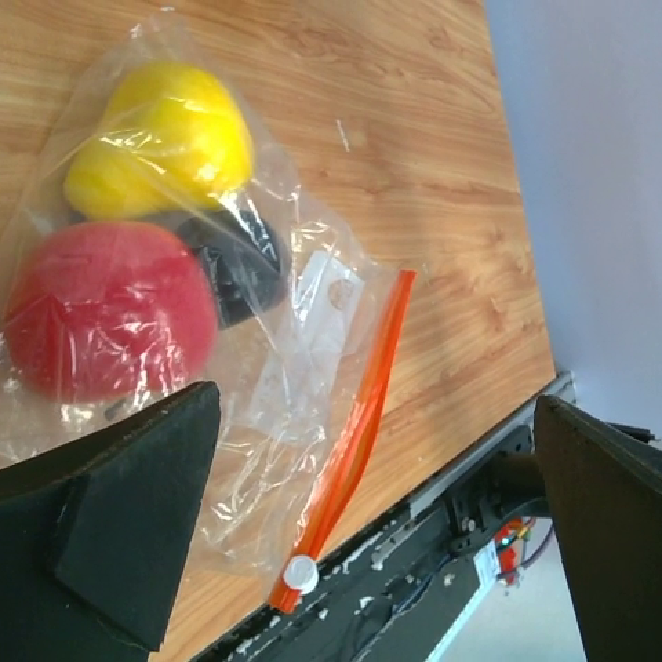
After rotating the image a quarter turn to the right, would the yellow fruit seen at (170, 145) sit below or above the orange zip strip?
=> Above.
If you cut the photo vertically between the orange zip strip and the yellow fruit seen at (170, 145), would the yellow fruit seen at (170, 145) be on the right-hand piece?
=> No.
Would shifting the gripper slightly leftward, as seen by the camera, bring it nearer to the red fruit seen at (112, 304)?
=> Yes.
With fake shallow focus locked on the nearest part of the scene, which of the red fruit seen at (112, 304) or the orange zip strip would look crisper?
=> The red fruit.
